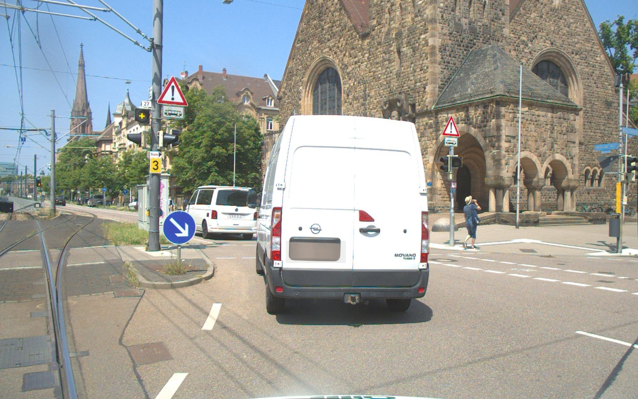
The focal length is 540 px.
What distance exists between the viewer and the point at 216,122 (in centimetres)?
5286

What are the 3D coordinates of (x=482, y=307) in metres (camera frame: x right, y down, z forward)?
(2.33, 1.55, 7.87)

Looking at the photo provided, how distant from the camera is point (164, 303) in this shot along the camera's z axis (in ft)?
24.9

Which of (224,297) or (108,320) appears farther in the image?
(224,297)

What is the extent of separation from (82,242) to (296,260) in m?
13.3

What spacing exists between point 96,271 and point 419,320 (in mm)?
6945

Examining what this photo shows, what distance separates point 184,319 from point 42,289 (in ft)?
11.7

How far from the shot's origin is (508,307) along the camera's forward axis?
7.82m

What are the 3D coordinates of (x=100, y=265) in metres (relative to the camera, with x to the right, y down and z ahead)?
(-4.77, 1.40, 11.45)

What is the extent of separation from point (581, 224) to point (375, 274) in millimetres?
27882

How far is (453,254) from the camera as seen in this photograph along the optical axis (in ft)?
54.8

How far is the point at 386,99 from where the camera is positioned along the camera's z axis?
122 feet

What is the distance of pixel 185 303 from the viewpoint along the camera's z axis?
757cm

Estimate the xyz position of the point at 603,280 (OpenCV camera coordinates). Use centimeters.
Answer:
(579, 166, 1114)

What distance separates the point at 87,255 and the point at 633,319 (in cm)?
1172

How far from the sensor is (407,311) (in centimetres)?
678

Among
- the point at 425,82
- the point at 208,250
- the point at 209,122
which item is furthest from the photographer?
the point at 209,122

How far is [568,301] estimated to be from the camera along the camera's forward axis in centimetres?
851

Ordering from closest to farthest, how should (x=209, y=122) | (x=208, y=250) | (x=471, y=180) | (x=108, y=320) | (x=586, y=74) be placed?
1. (x=108, y=320)
2. (x=208, y=250)
3. (x=471, y=180)
4. (x=586, y=74)
5. (x=209, y=122)

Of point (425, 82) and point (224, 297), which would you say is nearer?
point (224, 297)

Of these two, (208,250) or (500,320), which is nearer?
(500,320)

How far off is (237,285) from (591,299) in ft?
19.3

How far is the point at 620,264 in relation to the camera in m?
14.5
